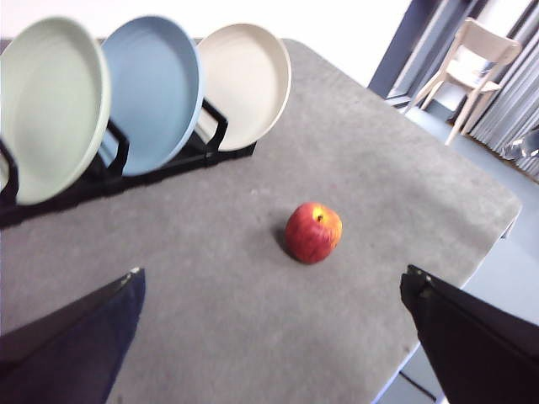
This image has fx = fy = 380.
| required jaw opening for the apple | 6.7cm. |
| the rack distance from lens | 46.7cm. |
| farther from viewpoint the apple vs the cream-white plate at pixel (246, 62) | The cream-white plate. |
